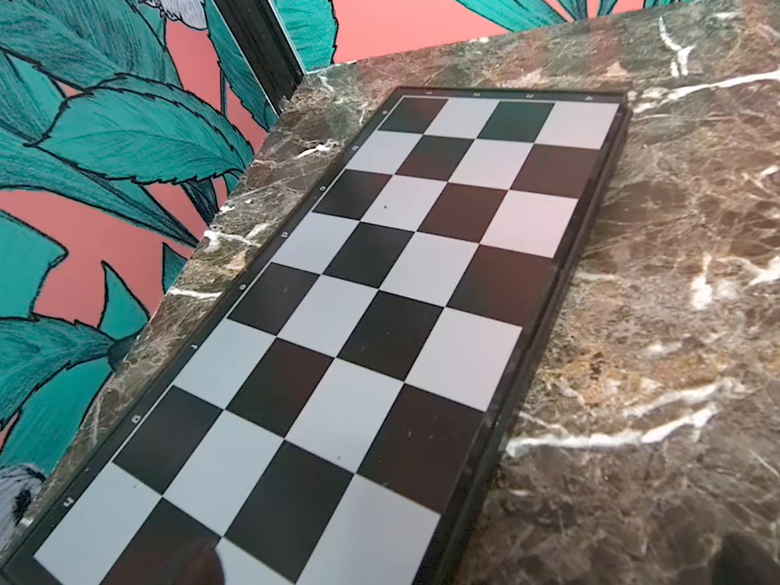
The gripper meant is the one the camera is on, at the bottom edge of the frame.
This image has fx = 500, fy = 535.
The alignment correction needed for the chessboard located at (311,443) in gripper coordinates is 5.3 centimetres left and 3.8 centimetres down.
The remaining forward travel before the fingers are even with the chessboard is 6.9 centimetres.
